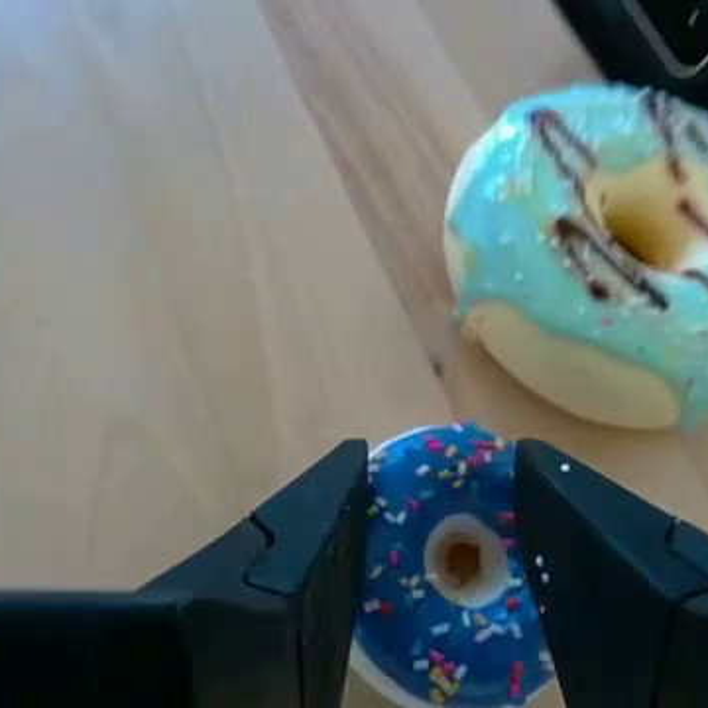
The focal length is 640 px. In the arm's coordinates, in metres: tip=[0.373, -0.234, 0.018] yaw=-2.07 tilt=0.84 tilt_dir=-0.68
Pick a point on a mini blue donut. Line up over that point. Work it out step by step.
Mini blue donut: at (445, 602)
Where the gripper would land: (443, 475)
Gap right in the image ≈ 0.000 m
Gap up in the image ≈ -0.021 m
Image right, in the arm's axes = (cos(yaw), sin(yaw)) = (cos(-2.07), sin(-2.07)) = (-0.479, -0.878)
Image up, in the arm's axes = (-sin(yaw), cos(yaw)) = (0.878, -0.479)
Move = gap right * image right + gap up * image up = 0.000 * (-0.479, -0.878) + (-0.021) * (0.878, -0.479) = (-0.018, 0.010) m
Target = tip + move = (0.373, -0.234) + (-0.018, 0.010) = (0.355, -0.224) m
Length of the move = sqrt((-0.018)^2 + 0.010^2) = 0.021 m
Lined up before moving (within 0.02 m)? 0.021 >= 0.02, so no
